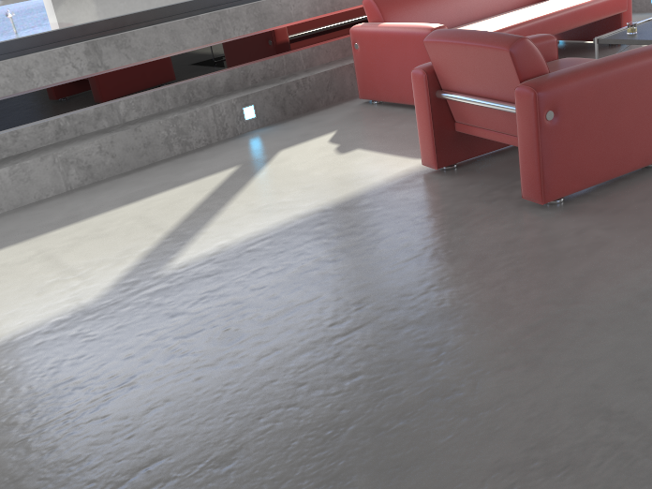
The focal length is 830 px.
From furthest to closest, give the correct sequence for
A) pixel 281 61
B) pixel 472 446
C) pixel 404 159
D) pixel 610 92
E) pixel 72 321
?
pixel 281 61
pixel 404 159
pixel 610 92
pixel 72 321
pixel 472 446

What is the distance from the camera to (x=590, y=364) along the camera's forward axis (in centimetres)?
294

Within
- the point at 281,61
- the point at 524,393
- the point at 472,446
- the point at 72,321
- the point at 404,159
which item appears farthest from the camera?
the point at 281,61

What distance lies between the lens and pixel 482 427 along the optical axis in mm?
2706

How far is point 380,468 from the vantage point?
260 cm

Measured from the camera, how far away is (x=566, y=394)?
9.18 feet

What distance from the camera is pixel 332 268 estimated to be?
4.12 meters

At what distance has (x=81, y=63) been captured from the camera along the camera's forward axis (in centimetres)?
645

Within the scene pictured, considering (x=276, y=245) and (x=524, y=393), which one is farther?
(x=276, y=245)

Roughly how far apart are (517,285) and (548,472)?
4.23 ft

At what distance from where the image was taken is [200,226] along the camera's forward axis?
5.03 metres

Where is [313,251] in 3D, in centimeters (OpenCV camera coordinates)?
(-7, 4, 437)

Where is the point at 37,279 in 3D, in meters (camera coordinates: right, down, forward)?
(-1.59, 0.20, 4.65)

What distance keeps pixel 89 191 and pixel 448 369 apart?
3.87 meters

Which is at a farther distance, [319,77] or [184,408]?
[319,77]

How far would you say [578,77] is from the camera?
4.22m

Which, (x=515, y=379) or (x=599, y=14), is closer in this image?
(x=515, y=379)

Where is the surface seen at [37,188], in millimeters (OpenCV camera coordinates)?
(-2096, -402, 6115)

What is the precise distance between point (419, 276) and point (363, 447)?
4.26ft

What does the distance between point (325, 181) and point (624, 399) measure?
10.0ft

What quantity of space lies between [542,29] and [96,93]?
3693 mm

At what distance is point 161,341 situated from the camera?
3.69m

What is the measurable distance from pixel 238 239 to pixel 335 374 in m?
1.71
